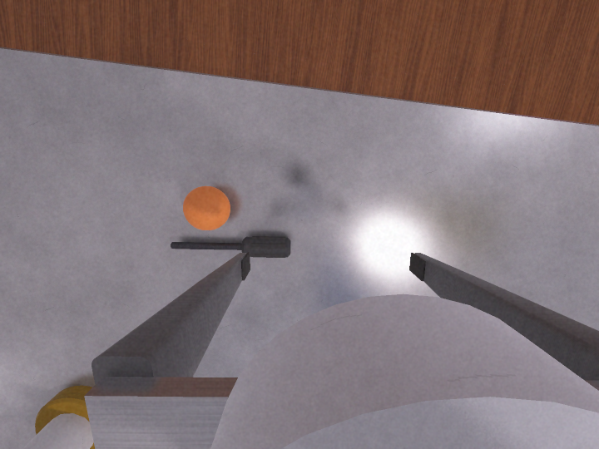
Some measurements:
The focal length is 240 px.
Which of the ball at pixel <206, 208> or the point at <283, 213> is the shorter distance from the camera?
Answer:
the ball at pixel <206, 208>
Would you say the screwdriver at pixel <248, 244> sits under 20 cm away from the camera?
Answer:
no
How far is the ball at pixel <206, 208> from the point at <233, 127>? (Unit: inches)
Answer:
3.4 in
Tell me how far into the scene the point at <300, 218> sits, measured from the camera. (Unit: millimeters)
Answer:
260 mm
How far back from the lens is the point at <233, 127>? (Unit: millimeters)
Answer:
242 mm
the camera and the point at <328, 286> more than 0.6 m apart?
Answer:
no
